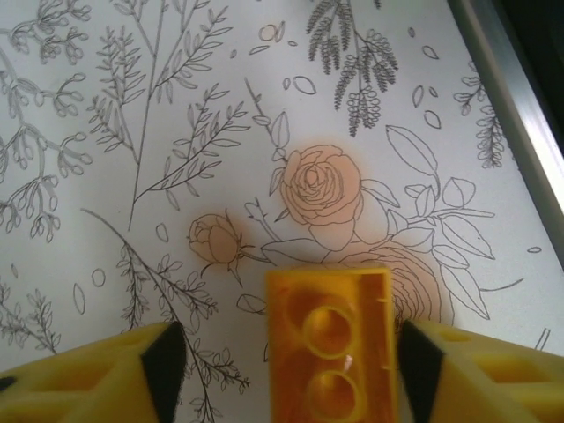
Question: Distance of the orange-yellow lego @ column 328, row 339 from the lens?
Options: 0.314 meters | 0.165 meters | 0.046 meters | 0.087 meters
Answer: 0.087 meters

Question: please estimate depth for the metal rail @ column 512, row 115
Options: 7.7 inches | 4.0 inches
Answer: 4.0 inches

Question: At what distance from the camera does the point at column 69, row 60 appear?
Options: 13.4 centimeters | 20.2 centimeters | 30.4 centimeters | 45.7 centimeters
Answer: 13.4 centimeters

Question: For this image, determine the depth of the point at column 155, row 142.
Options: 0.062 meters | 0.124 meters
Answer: 0.124 meters

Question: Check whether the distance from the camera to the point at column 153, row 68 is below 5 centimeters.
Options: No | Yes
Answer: No

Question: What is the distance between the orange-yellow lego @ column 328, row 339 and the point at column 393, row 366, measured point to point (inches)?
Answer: 0.7 inches

